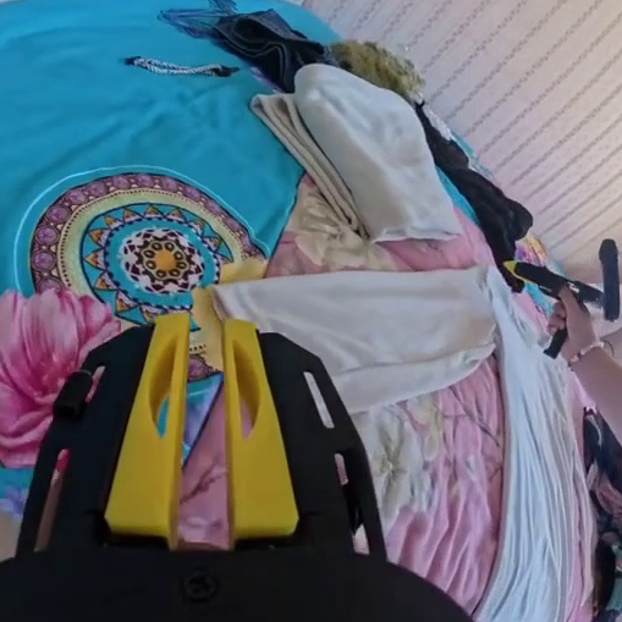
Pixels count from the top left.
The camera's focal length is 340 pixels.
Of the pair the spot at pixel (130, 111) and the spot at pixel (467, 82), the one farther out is the spot at pixel (467, 82).
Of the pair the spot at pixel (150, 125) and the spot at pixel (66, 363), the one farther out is the spot at pixel (150, 125).
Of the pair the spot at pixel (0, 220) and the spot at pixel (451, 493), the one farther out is the spot at pixel (451, 493).
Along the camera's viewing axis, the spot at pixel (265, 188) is 34.1 cm out.
